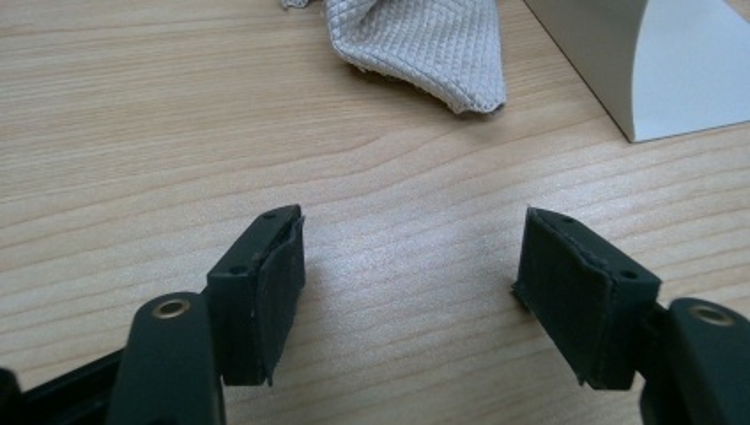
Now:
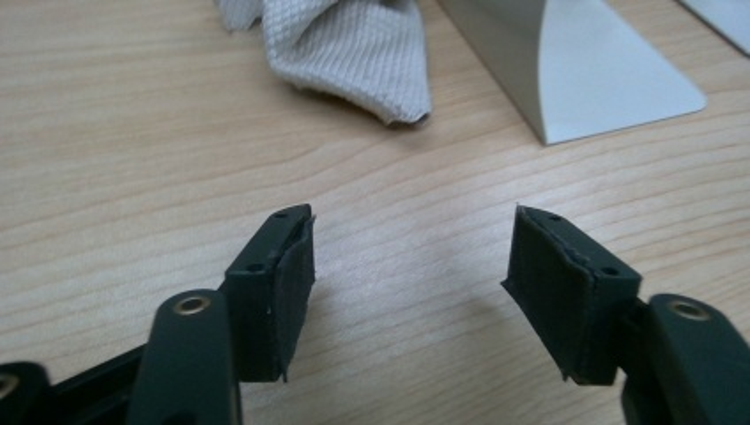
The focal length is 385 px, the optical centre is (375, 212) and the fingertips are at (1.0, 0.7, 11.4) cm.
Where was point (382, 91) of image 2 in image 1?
[455, 77]
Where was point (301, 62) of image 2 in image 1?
[366, 43]
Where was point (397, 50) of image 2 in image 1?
[470, 32]
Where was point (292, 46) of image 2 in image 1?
[356, 26]
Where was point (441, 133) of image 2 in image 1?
[514, 125]
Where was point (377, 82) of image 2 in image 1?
[449, 67]
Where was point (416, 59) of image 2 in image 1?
[491, 42]
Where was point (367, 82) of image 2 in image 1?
[438, 67]
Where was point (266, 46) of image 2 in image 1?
[329, 25]
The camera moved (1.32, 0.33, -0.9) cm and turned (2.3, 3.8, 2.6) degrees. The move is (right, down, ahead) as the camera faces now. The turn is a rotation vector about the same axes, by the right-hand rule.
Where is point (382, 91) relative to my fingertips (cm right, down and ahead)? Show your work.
In image 1: (455, 77)
Lens distortion: small
Corrected for the turn = (455, 77) rotated by (-2.3, -3.8, -2.6) degrees = (422, 93)
Disparity in x = 422 - 382 = 40 px
Pixels from centre = 422 - 375 = 47 px
Depth = (focal length × move right - pixels from centre × move ahead) / disparity = (385 × 1.32 - 47 × (-0.9)) / 40 = (508.2 - (-42.3)) / 40 = 550.5 / 40 = 13.8 cm
Right of the camera = (x - centre x) × depth / focal length = (382 - 375) × 13.8 / 385 = 0.3 cm
Down from the camera = (y - centre y) × depth / focal length = (91 - 212) × 13.8 / 385 = -4.3 cm
Offset = (right, down, depth) - fingertips = (0.3, -4.3, 13.8) - (1.0, 0.7, 11.4) = (-0.7, -5.0, 2.4) cm
Would the fingertips close on that exact spot? no
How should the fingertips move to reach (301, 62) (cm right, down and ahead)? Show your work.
In image 1: (366, 43)
Lens distortion: small
Corrected for the turn = (366, 43) rotated by (-2.3, -3.8, -2.6) degrees = (334, 62)
Disparity in x = 334 - 301 = 33 px
Pixels from centre = 334 - 375 = -41 px
Depth = (focal length × move right - pixels from centre × move ahead) / disparity = (385 × 1.32 - (-41) × (-0.9)) / 33 = (508.2 - 36.9) / 33 = 471.3 / 33 = 14.3 cm
Right of the camera = (x - centre x) × depth / focal length = (301 - 375) × 14.3 / 385 = -2.7 cm
Down from the camera = (y - centre y) × depth / focal length = (62 - 212) × 14.3 / 385 = -5.6 cm
Offset = (right, down, depth) - fingertips = (-2.7, -5.6, 14.3) - (1.0, 0.7, 11.4) = (-3.7, -6.3, 2.9) cm
Would the fingertips close on that exact spot? no
